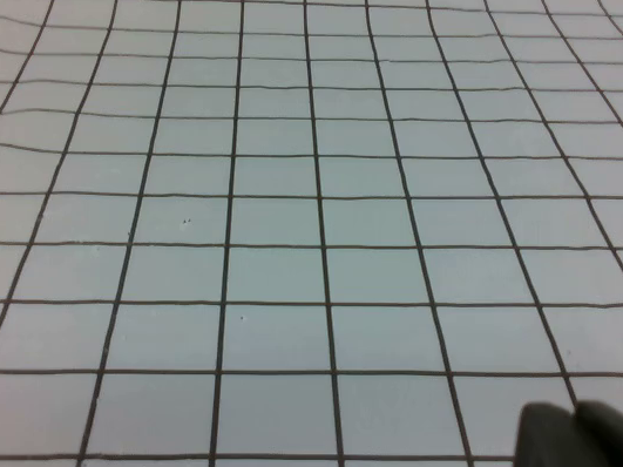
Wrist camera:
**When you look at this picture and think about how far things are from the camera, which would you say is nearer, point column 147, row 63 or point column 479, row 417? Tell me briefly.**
Closer: point column 479, row 417

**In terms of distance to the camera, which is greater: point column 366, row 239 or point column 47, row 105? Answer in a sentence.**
Point column 47, row 105 is further away.

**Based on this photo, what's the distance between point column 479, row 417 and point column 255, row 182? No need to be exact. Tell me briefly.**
19 centimeters

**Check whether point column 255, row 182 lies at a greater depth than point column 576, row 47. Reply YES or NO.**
NO

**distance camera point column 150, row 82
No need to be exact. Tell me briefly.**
50 centimeters.

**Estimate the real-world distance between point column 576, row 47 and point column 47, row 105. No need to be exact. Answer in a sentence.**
It's about 41 centimeters.

